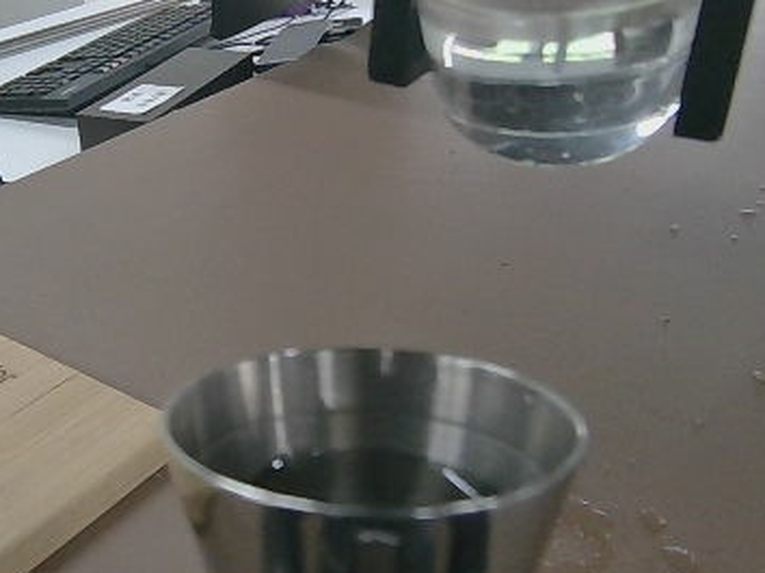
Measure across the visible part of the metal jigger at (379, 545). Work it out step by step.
Actual size ≈ 4.8 cm
Edges: (202, 545), (543, 545)
Size in pixels = 543 - 202 = 341 px
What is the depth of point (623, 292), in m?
0.537
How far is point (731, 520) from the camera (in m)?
0.382
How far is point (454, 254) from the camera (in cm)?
58.6
